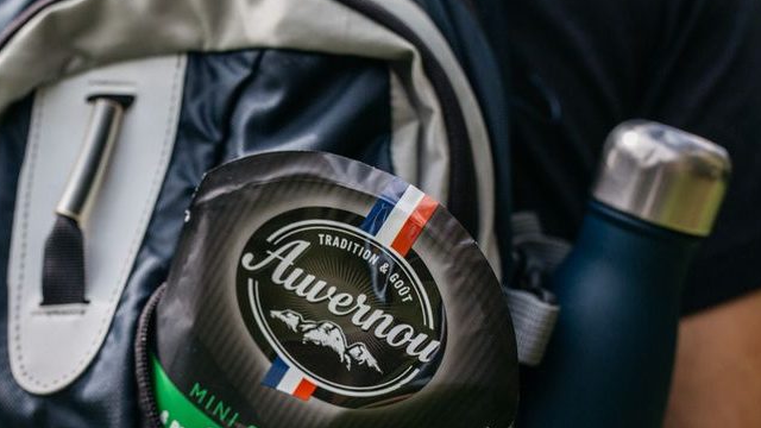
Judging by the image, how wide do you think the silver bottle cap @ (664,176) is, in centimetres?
4.9

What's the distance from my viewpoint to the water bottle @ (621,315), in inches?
32.8

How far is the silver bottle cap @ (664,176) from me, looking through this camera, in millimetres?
824

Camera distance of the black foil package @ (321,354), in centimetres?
78.5

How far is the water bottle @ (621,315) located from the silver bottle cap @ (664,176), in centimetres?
5.6

